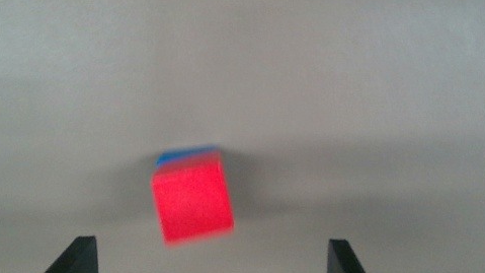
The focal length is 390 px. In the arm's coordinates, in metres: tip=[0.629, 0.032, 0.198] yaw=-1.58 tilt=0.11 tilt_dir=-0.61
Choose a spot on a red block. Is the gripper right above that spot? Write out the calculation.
Red block: at (192, 198)
Where the gripper would land: (215, 190)
Offset right in the image ≈ -0.015 m
Offset up in the image ≈ -0.005 m
Image right, in the arm's axes = (cos(yaw), sin(yaw)) = (cos(-1.58), sin(-1.58)) = (-0.009, -1.000)
Image up, in the arm's axes = (-sin(yaw), cos(yaw)) = (1.000, -0.009)
Move = offset right × image right + offset up × image up = -0.015 × (-0.009, -1.000) + (-0.005) × (1.000, -0.009) = (-0.005, 0.015) m
New position = tip + move = (0.629, 0.032) + (-0.005, 0.015) = (0.624, 0.047) m
Length of the move = √((-0.005)² + 0.015²) = 0.016 m
Lined up (within 0.02 m)? 0.016 < 0.02, so yes
